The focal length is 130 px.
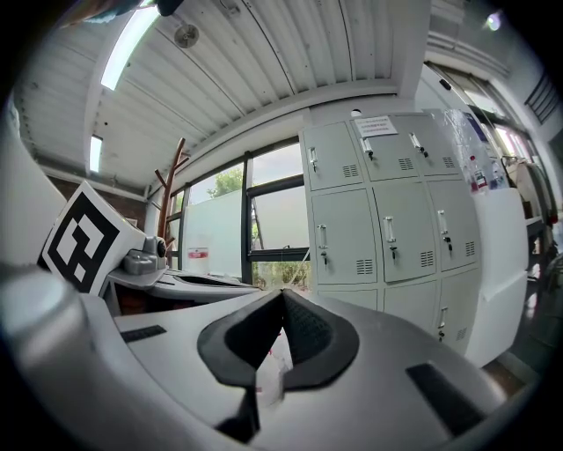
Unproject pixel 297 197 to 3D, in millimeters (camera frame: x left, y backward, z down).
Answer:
(-179, -1545, -313)

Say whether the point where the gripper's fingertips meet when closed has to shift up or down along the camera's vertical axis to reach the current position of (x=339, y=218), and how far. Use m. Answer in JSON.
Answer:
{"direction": "up", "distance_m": 0.077}

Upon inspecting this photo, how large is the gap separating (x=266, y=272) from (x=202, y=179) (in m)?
2.16

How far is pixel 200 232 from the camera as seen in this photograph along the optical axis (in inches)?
84.30

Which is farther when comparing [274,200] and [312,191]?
[274,200]

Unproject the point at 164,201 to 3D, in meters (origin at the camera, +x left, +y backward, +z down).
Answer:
(0.539, -0.483, -0.104)

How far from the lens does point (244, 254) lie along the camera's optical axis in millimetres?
1552

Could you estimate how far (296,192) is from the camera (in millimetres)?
1557

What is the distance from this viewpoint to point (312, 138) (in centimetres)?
69.2

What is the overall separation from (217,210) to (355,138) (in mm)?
2042

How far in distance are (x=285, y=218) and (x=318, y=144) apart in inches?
39.55

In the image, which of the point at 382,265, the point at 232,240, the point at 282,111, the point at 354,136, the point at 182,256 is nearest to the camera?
the point at 382,265

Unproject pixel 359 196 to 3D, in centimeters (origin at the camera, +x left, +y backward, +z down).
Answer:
(-34.9, -55.0, -12.5)

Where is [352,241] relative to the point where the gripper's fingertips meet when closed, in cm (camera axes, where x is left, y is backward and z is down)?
(-30.8, -42.8, 2.3)

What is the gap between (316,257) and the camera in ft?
1.92

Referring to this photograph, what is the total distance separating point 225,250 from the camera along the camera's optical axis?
1.83m

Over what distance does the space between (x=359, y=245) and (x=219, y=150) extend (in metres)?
2.16

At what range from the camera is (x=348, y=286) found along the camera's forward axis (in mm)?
508

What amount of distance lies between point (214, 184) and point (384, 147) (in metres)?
2.45

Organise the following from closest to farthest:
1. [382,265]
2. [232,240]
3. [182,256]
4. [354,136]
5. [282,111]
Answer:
1. [382,265]
2. [354,136]
3. [282,111]
4. [232,240]
5. [182,256]

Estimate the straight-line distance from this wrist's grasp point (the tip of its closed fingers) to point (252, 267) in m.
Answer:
1.65

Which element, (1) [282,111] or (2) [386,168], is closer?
(2) [386,168]

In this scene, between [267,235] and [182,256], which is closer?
[267,235]

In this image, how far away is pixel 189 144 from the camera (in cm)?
185.2

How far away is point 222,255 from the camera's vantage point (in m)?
1.85

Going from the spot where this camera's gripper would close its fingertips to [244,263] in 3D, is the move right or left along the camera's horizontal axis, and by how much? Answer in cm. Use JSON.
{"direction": "left", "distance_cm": 44.7}

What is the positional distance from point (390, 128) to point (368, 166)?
0.31 metres
